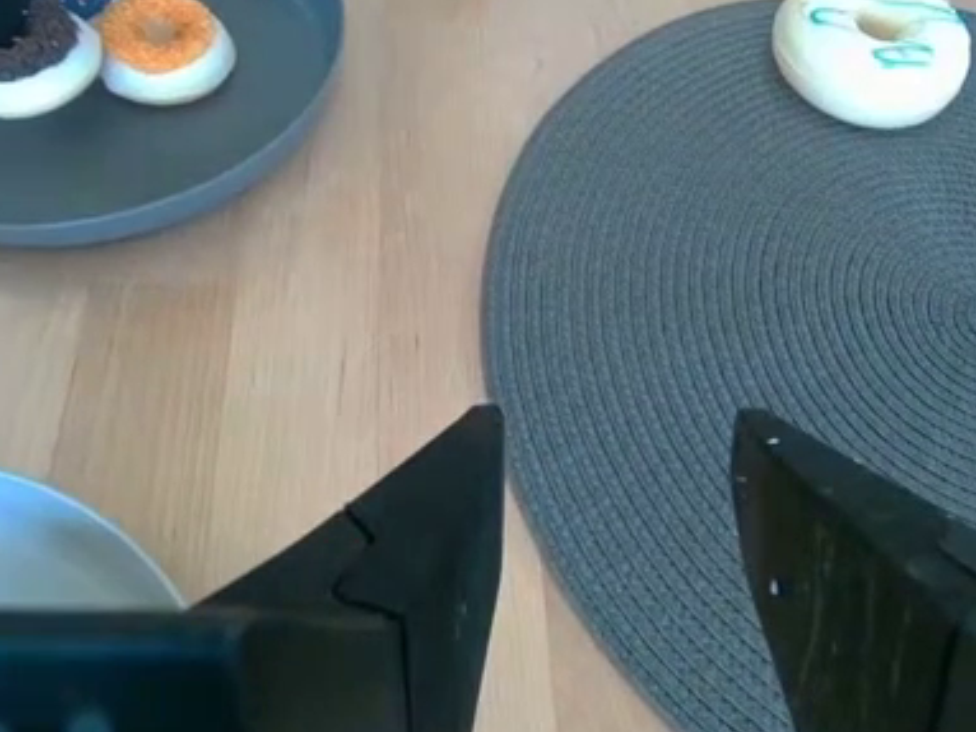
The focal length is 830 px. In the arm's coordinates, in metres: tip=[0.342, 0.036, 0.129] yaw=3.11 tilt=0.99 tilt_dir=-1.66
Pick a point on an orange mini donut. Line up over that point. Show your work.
Orange mini donut: at (161, 39)
Going straight down, the gripper lands at: (543, 696)
Offset right in the picture ≈ -0.151 m
Offset up in the picture ≈ 0.222 m
Picture right, in the arm's axes = (cos(yaw), sin(yaw)) = (cos(3.11), sin(3.11)) = (-1.000, 0.032)
Picture up, in the arm's axes = (-sin(yaw), cos(yaw)) = (-0.032, -1.000)
Move = offset right · picture right + offset up · picture up = -0.151 · (-1.000, 0.032) + 0.222 · (-0.032, -1.000) = (0.144, -0.227) m
New position = tip + move = (0.342, 0.036) + (0.144, -0.227) = (0.486, -0.191) m
Distance to move = √(0.144² + (-0.227)²) = 0.269 m
Lined up before moving (within 0.02 m)? 0.269 ≥ 0.02, so no
